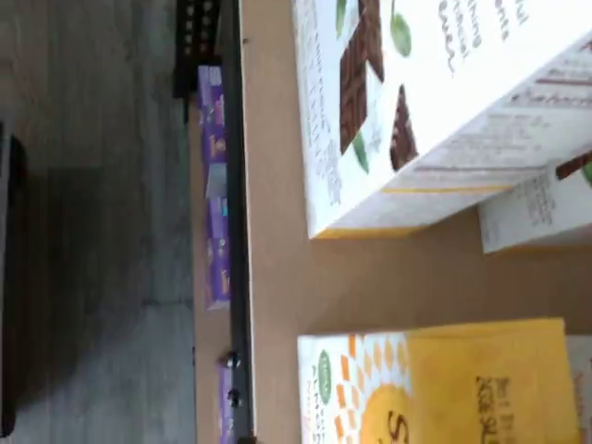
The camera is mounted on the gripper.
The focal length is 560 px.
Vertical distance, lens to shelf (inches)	10
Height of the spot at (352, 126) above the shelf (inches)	3
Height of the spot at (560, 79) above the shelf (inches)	7
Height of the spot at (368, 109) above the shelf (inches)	4
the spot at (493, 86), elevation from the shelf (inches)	7
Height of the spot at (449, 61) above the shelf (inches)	6
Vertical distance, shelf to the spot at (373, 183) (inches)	4
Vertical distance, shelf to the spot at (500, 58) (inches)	7
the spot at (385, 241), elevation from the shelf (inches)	0
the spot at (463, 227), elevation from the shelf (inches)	0
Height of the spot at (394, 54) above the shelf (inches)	5
